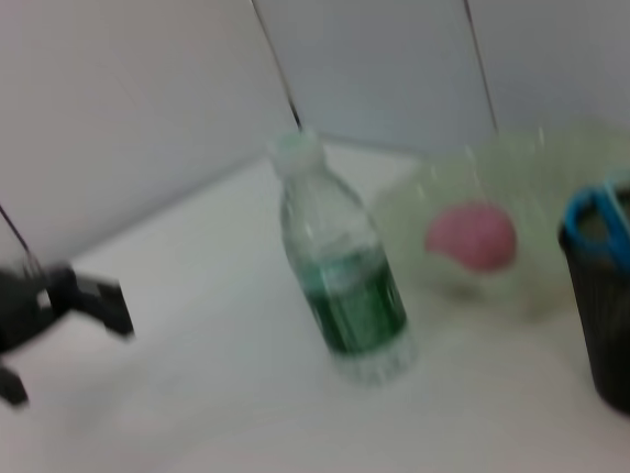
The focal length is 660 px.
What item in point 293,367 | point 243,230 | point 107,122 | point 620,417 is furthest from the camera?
point 107,122

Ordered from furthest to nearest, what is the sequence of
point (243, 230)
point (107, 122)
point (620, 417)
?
1. point (107, 122)
2. point (243, 230)
3. point (620, 417)

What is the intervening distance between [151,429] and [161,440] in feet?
0.064

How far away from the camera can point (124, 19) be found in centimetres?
83.5

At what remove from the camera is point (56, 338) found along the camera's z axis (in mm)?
679

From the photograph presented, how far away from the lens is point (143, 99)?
0.873 metres

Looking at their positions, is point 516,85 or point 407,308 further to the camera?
point 516,85

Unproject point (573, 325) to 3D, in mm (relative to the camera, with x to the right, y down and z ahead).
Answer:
(168, 58, 432)

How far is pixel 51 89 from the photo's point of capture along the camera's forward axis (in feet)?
2.689

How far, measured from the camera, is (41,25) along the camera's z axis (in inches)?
31.25

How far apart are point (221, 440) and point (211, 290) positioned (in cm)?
21.9

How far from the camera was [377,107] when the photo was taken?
2.601 feet

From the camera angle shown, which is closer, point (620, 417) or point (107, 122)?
point (620, 417)

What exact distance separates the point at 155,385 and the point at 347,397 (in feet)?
0.583

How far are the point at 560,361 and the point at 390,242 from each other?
0.579 ft

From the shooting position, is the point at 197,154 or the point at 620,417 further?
the point at 197,154

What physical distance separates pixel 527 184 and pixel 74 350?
1.463 feet

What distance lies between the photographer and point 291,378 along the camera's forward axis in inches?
19.10

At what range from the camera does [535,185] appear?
1.885ft

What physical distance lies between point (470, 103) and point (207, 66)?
39.6 cm

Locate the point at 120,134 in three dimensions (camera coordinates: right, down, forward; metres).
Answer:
(-0.252, -0.132, 0.874)

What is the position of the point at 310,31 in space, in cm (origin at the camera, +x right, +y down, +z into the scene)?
(-0.5, -25.4, 82.6)

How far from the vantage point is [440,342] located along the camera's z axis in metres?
0.463
